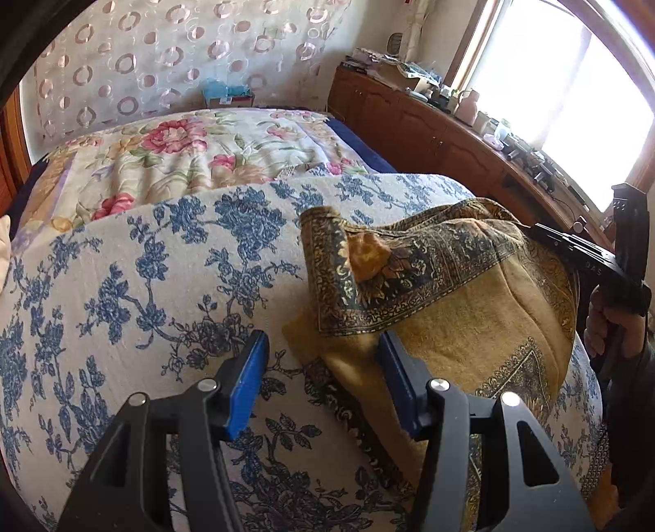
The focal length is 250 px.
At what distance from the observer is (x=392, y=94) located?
49.47 inches

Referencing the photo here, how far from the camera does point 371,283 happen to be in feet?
0.416

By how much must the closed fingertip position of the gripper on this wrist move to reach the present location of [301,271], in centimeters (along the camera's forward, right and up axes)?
(3.0, -1.5, 3.5)

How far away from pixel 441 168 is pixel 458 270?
4.285 feet

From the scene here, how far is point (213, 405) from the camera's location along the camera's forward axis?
0.218 ft

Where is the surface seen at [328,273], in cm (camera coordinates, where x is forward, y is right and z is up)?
(11.8, 0.2, -0.1)

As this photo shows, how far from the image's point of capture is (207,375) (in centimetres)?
10.7

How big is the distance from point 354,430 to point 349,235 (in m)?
0.099

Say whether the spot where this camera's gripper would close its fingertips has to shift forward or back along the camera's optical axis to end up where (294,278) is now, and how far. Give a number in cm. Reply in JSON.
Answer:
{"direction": "forward", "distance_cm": 2.5}

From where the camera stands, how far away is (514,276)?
15.5 cm

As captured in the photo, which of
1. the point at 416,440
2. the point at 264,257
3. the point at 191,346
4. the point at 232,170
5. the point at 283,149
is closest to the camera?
the point at 416,440

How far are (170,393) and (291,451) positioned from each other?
65mm

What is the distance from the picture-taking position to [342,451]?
0.101 m

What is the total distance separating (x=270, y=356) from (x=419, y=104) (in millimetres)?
1542

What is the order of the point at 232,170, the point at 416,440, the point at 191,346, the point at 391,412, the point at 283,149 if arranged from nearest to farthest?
the point at 416,440
the point at 391,412
the point at 191,346
the point at 232,170
the point at 283,149

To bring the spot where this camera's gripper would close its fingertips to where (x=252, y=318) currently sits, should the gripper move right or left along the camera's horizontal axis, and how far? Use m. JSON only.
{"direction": "left", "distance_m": 0.039}

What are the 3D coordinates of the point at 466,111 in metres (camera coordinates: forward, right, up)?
(1.105, 0.845, 0.956)

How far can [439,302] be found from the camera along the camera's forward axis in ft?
0.431

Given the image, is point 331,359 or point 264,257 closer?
point 331,359

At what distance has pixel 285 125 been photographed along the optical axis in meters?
0.938

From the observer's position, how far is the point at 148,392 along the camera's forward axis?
0.091 m

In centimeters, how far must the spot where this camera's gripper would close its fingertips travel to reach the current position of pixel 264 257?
6.6

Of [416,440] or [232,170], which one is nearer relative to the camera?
[416,440]

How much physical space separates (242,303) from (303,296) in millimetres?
36

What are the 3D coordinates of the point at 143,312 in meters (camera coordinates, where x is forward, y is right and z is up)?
(0.114, -0.102, -0.023)

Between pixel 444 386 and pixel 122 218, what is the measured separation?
223 millimetres

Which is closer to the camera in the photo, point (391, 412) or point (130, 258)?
point (391, 412)
